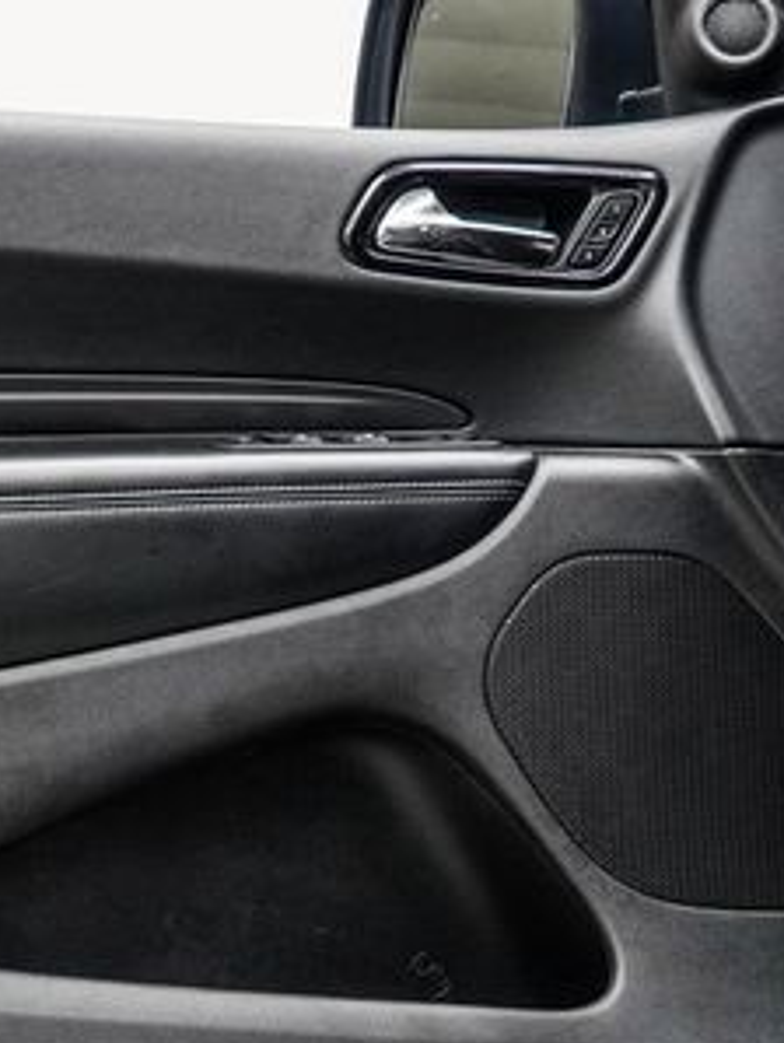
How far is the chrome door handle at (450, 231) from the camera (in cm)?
244.0
